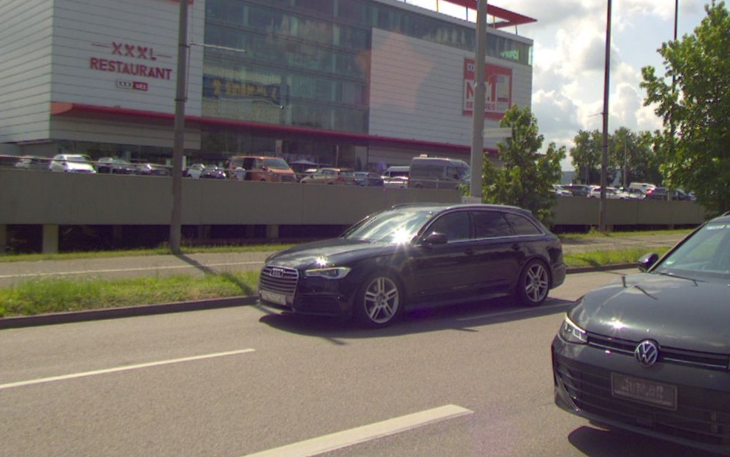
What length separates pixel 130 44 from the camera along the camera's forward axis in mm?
73513

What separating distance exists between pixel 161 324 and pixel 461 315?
3.75 metres

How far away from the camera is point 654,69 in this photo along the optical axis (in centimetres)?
3327

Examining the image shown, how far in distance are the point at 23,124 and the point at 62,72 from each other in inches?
342

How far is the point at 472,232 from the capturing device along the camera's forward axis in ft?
32.7

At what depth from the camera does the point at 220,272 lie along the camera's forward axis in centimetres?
1185

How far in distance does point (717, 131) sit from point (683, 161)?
9.60ft

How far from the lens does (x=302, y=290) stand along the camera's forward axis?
867 cm

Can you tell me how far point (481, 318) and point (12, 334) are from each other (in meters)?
5.43

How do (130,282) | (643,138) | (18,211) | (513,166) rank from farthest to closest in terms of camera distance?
(643,138)
(513,166)
(18,211)
(130,282)

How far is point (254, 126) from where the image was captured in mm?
77144

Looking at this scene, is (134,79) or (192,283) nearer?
(192,283)

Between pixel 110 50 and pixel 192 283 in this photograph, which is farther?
pixel 110 50

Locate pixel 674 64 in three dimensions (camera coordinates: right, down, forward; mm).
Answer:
(14923, -7593, 34713)

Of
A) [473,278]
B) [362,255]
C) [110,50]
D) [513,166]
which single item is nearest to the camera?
[362,255]

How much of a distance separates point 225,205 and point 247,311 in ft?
40.1

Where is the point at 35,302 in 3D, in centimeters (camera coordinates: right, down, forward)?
(-407, 87, 923)

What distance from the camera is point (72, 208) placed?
18781 millimetres

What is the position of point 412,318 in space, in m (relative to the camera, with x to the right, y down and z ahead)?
(0.61, 1.09, 9.38)

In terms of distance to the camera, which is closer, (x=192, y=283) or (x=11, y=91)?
(x=192, y=283)

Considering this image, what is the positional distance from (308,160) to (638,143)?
47.0 m

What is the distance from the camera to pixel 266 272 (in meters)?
9.16

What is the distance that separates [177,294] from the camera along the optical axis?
10255mm
